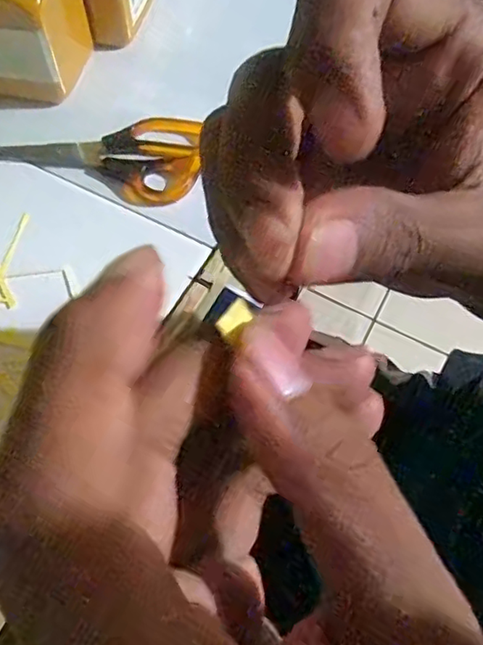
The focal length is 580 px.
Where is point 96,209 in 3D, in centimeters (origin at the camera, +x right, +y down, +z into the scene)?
(-8.6, -6.7, 33.0)

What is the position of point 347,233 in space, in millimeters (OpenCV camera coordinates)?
(21, -19, 120)

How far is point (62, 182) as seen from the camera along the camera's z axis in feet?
1.11

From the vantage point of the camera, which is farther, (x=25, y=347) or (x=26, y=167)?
(x=26, y=167)

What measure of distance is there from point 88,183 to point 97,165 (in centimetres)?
1.3

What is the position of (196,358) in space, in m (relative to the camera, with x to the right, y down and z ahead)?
(-0.009, 0.007, 0.114)

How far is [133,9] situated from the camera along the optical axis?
15.00 inches

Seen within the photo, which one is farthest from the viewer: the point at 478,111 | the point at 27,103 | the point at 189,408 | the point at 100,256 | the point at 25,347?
the point at 27,103

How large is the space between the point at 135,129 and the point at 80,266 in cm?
10.2

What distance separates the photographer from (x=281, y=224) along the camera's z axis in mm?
111

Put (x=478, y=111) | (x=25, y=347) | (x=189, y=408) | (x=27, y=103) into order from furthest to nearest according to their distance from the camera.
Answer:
(x=27, y=103)
(x=25, y=347)
(x=478, y=111)
(x=189, y=408)

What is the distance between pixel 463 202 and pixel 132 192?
234mm

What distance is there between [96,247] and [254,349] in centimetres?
22.6

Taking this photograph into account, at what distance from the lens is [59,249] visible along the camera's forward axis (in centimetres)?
31.5

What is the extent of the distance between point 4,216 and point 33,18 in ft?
0.39

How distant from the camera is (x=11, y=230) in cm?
32.0

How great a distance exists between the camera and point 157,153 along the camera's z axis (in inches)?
13.51

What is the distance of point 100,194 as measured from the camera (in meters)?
0.34

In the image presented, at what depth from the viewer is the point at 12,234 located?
31.9 centimetres

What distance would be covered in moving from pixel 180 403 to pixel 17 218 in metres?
0.26

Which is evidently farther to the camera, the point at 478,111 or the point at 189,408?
the point at 478,111

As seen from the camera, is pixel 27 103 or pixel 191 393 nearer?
pixel 191 393

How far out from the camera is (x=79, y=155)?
0.34 meters
